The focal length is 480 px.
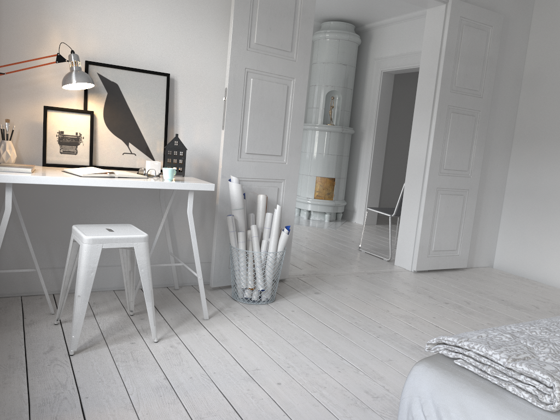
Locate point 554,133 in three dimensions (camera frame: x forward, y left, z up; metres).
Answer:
(4.40, -2.49, 0.68)

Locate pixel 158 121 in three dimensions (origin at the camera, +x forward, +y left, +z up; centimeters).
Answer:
(301, 76, 54)

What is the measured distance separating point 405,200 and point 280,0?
6.99ft

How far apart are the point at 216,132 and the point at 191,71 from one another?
1.39 ft

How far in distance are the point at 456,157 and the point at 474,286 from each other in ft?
3.73

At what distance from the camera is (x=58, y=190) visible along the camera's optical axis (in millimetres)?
2861

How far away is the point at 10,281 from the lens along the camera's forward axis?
9.23 ft

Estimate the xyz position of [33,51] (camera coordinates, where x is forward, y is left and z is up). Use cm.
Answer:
(269, 137, 87)

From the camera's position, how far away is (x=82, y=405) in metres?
1.80

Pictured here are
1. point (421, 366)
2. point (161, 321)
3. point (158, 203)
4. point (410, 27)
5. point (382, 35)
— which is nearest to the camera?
point (421, 366)

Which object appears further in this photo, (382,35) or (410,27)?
(382,35)

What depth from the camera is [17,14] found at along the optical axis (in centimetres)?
262

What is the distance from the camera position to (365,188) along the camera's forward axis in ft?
22.5

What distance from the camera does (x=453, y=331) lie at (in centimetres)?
295

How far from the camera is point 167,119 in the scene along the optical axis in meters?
3.03

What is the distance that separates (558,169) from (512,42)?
4.13 feet

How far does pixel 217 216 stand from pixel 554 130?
127 inches

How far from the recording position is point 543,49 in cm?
450

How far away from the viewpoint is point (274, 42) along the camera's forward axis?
10.7ft

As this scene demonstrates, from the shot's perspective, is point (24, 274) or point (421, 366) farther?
point (24, 274)

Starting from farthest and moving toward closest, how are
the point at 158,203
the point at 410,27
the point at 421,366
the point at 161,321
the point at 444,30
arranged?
the point at 410,27
the point at 444,30
the point at 158,203
the point at 161,321
the point at 421,366

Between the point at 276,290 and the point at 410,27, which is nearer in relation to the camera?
the point at 276,290

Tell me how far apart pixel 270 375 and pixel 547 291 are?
3.04 meters
